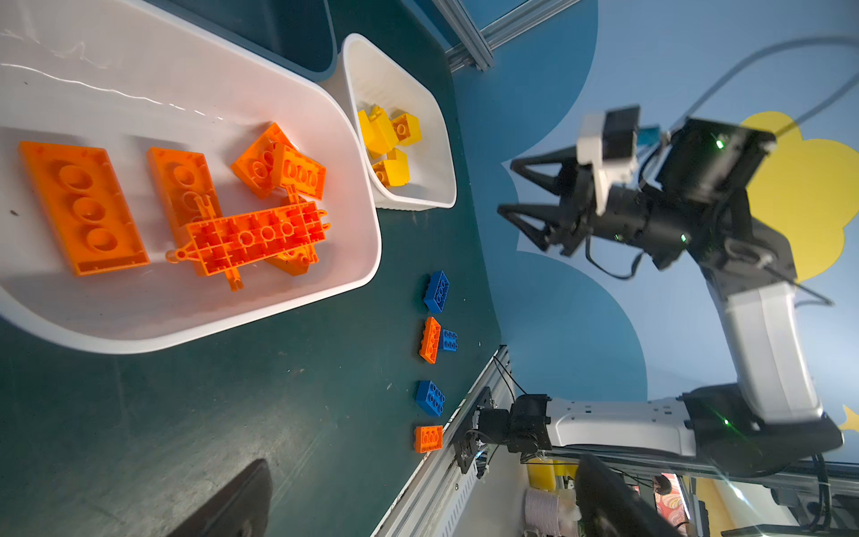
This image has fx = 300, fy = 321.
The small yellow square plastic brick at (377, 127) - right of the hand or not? No.
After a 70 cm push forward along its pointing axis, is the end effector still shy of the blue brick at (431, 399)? No.
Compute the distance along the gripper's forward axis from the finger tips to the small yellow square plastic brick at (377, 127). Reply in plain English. The gripper's remaining advance to be level with the small yellow square plastic brick at (377, 127) is 374 mm.
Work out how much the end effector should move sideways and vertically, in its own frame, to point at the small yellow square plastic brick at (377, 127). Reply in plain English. The sideways and vertical offset from the gripper's axis to the small yellow square plastic brick at (377, 127) is 53 mm to the left and 94 mm up.
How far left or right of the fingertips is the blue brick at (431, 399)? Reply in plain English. The lateral move that lines the hand up with the blue brick at (431, 399) is 17 mm to the right.
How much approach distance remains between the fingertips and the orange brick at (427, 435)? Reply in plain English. For the fingertips to be even with the orange brick at (427, 435), the arm must advance 245 mm.
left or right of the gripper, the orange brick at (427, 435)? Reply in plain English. Relative to the end effector, the orange brick at (427, 435) falls on the right.
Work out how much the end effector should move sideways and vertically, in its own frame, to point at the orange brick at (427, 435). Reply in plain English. In the gripper's frame, pointing the fingers straight at the orange brick at (427, 435) calls for a shift of 12 mm to the right and 277 mm down.
